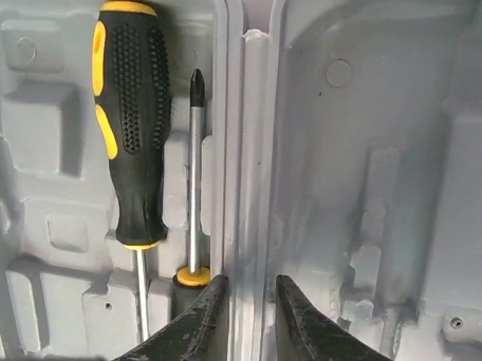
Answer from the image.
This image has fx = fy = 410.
Suppose the image were accidentally flipped top-to-bottom. On which side of centre would the tool case at (397,146) then be, right or left?
right

Relative to the screwdriver at (130,71), is the camera's pointing error a rightward one?
yes

If I push the tool case at (397,146) from its right side, will it move toward the centre or away from the centre of the photo?
toward the centre

